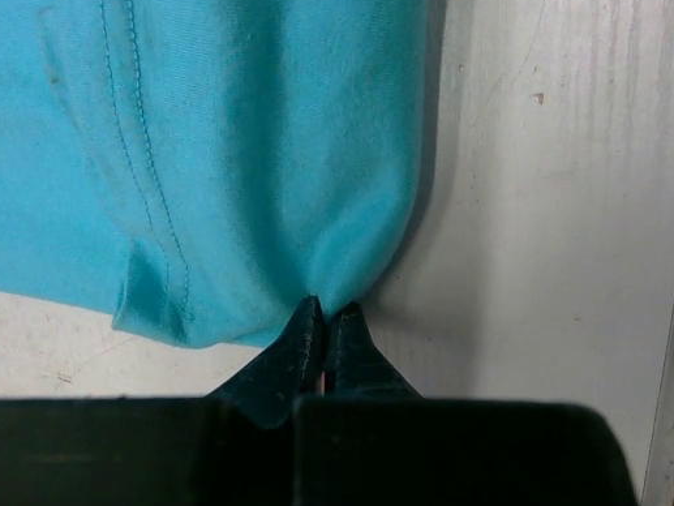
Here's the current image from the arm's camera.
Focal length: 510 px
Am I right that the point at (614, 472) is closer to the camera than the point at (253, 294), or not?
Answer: Yes
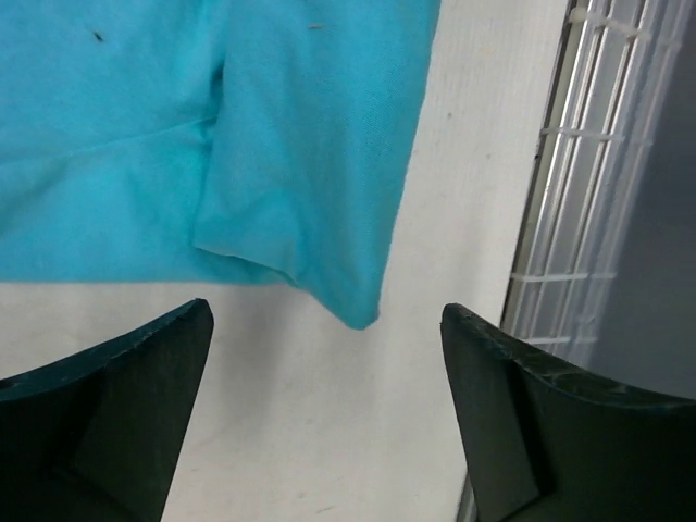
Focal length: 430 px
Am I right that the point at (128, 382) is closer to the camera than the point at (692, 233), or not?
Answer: Yes
